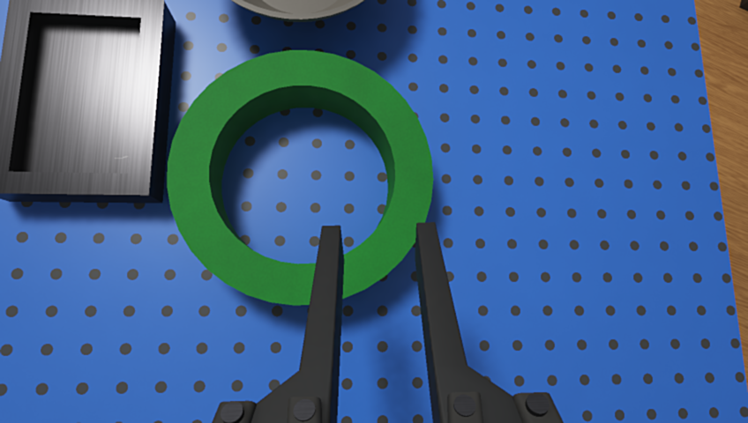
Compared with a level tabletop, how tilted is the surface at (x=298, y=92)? 90 degrees
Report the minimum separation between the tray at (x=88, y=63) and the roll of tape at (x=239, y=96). 0.9 centimeters
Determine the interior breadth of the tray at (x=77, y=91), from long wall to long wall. 4.6 centimeters
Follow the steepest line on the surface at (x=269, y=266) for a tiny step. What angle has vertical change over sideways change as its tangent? 0 degrees
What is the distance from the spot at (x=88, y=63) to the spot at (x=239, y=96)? 7.3 centimeters
